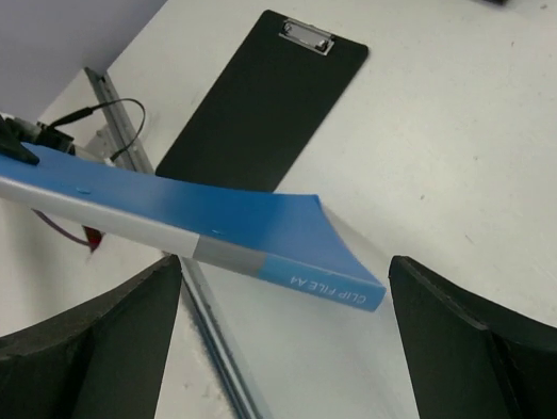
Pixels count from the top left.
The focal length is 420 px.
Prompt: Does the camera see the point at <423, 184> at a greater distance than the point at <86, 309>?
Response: yes

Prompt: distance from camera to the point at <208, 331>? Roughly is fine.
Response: roughly 518 millimeters

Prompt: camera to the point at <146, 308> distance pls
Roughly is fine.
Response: roughly 114 millimeters

